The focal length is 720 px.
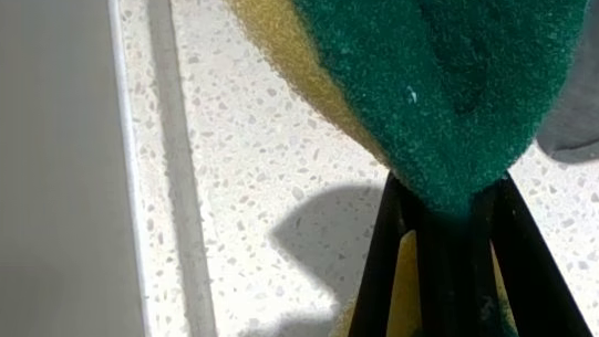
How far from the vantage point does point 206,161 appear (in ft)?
1.087

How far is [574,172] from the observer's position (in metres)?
0.317

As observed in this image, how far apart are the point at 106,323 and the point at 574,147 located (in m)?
0.435

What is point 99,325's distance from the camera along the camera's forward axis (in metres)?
0.252

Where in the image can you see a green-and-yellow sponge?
[432, 23]

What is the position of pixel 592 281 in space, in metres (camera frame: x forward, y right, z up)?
(0.298, 0.128, -0.049)

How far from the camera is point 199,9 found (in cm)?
35.5

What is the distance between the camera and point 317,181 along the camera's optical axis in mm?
324

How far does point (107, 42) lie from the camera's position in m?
0.307

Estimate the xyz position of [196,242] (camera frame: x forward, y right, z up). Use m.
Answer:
(0.312, -0.042, -0.032)

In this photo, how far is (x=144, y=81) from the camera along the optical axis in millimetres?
301

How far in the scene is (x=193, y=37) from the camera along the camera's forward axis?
1.150 feet
